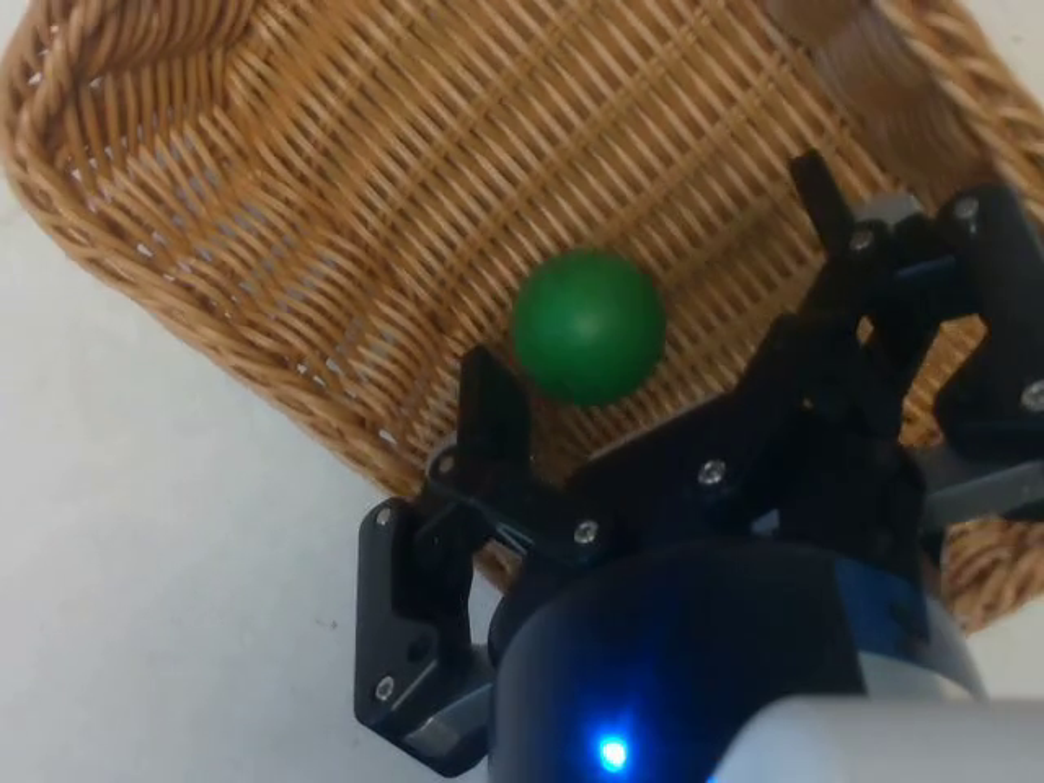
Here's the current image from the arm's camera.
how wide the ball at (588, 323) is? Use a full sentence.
Width-wise, the ball at (588, 323) comes in at 4.4 centimeters.
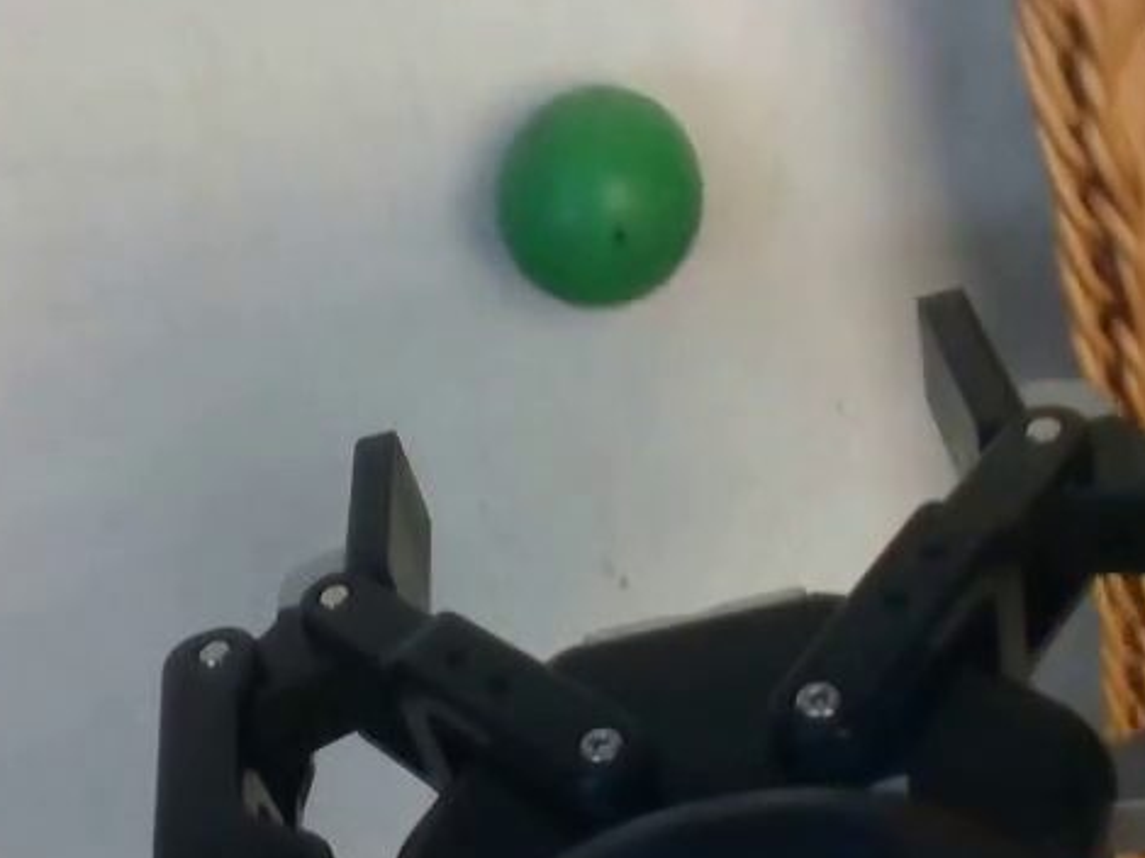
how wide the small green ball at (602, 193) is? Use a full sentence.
Width-wise, the small green ball at (602, 193) comes in at 4.3 centimeters.
